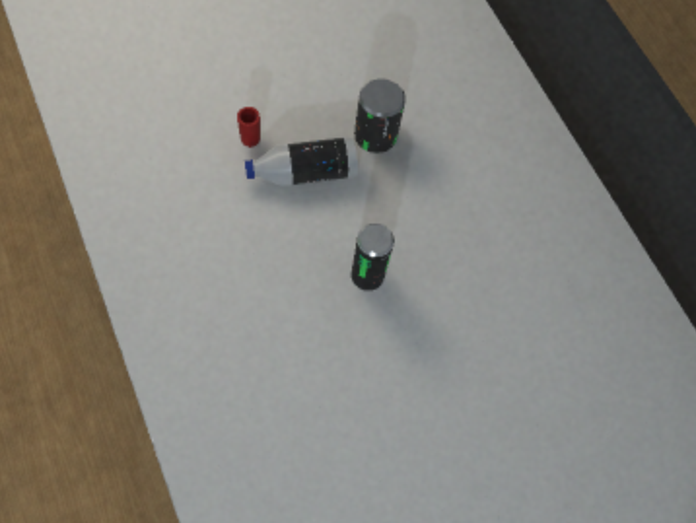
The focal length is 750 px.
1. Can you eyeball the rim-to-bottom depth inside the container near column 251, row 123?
about 2.5 inches
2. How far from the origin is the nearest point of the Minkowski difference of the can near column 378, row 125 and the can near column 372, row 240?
about 7.9 inches
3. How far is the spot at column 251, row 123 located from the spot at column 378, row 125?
about 8.0 inches
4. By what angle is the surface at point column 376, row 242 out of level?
about 2 deg
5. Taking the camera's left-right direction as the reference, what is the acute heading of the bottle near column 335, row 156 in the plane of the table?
about 10 deg
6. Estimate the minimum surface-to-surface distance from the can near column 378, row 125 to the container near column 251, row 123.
about 6.2 inches
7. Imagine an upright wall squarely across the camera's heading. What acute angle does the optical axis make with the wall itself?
about 25 deg
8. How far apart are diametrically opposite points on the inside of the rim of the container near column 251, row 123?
about 1.1 inches
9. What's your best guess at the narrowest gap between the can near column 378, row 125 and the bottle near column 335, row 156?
about 0.7 inches
